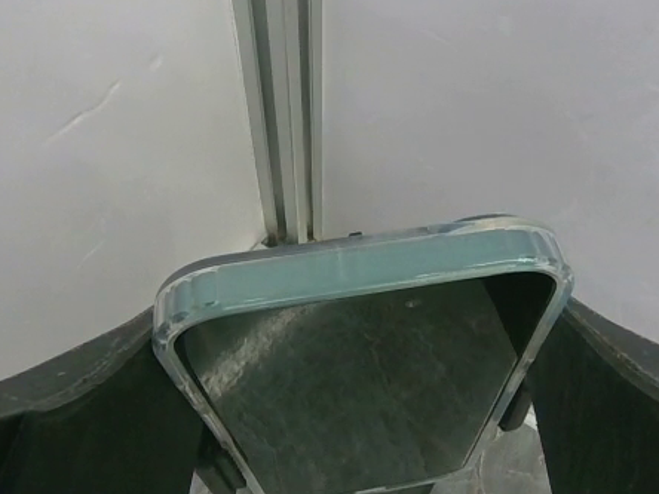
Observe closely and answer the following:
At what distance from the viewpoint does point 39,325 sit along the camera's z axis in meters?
0.271

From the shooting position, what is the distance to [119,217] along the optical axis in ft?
0.913

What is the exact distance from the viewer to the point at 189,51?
25.8 cm

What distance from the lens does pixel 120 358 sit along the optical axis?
97 mm

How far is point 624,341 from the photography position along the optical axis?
0.312ft

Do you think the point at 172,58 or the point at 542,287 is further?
the point at 172,58

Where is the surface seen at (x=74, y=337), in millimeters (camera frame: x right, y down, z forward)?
(-124, 44, 298)

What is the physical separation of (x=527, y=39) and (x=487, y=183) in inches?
3.28

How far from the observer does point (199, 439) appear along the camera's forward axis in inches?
5.32

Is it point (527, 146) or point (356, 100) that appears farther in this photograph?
point (356, 100)

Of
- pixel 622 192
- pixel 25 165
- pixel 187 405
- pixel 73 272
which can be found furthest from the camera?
pixel 73 272

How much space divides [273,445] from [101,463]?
0.228 ft

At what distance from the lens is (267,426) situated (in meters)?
0.143

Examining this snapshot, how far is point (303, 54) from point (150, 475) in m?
0.222

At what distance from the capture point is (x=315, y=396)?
0.135 meters

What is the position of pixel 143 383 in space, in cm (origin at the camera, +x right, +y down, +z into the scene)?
(-3.1, 2.3, 10.1)

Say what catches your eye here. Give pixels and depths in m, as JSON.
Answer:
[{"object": "wall post", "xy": [276, 45], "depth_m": 0.273}, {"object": "phone", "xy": [365, 384], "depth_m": 0.135}]

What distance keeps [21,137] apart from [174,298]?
0.148 metres
